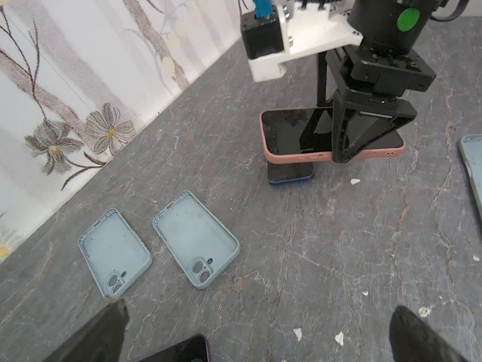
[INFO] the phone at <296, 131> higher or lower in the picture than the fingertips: higher
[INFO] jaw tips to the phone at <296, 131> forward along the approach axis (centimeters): 22
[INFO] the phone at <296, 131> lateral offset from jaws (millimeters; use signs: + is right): 48
